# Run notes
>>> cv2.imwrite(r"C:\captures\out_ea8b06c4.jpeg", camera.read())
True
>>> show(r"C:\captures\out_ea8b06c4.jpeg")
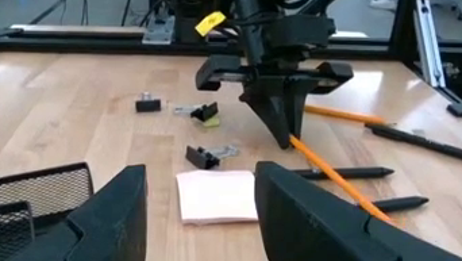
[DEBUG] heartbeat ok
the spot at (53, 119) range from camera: 52 centimeters
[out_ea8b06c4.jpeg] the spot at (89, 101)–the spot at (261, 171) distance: 51 centimeters
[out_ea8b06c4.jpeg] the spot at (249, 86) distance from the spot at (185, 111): 11 centimeters
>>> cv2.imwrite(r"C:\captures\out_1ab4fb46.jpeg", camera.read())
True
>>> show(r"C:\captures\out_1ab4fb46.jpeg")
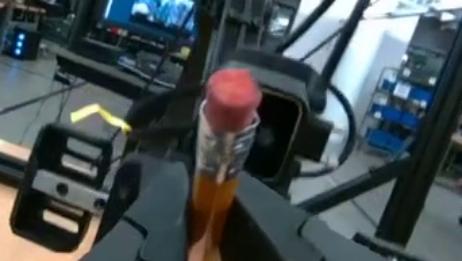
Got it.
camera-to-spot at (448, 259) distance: 355 centimeters
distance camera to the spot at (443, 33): 498 centimeters
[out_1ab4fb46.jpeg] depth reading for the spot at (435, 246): 373 centimeters
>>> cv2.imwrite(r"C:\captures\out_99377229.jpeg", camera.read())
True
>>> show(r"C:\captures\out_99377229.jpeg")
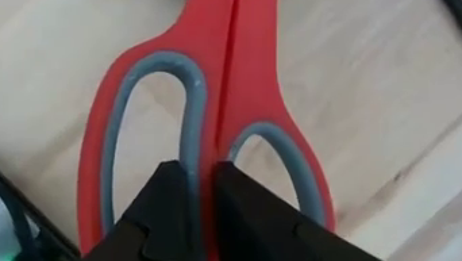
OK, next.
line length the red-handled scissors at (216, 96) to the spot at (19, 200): 24 centimeters
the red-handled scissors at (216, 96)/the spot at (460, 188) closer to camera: the red-handled scissors at (216, 96)
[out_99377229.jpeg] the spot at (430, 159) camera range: 36 centimeters
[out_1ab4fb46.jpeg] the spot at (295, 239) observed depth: 7 centimeters
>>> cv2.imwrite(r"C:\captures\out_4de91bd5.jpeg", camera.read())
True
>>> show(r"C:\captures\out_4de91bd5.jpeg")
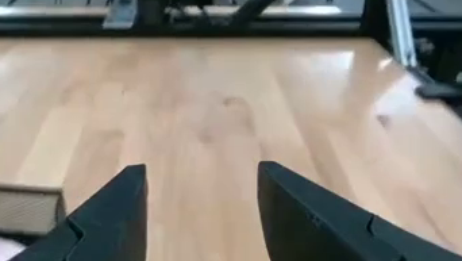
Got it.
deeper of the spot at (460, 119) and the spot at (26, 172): the spot at (460, 119)
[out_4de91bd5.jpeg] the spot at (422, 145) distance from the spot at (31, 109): 43 centimeters
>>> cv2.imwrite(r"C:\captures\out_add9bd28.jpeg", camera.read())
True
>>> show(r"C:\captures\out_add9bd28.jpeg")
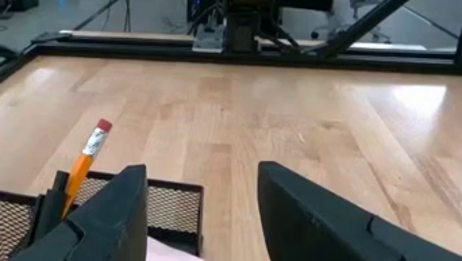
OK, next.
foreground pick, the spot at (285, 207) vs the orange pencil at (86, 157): the spot at (285, 207)
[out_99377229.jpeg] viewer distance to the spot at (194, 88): 11 centimeters
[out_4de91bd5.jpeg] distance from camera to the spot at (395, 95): 58 centimeters
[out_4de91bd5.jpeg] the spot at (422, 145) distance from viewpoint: 49 centimeters
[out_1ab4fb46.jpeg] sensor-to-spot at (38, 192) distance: 21 centimeters
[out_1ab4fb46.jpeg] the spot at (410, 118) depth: 511 centimeters
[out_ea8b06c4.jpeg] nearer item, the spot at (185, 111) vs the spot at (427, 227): the spot at (427, 227)
